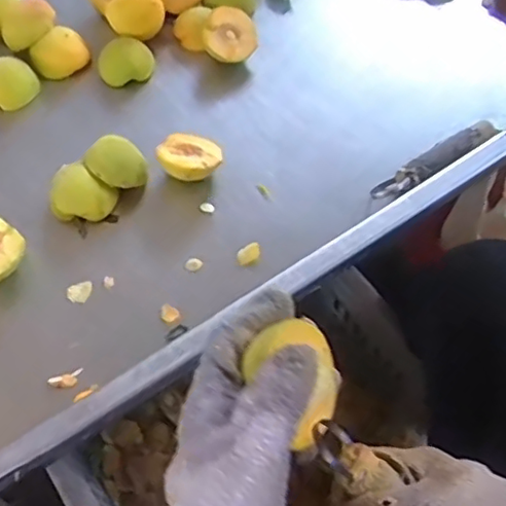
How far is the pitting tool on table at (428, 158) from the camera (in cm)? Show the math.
Endpoints: (373, 198), (491, 123)
Actual span ≈ 13.0 cm
Apparent span = sqrt((491 - 373)^2 + (198 - 123)^2) = 140 px
Focal length ≈ 630 px
Distance = focal length * actual span / apparent span = 630 * 13.0 / 140 = 58.5 cm
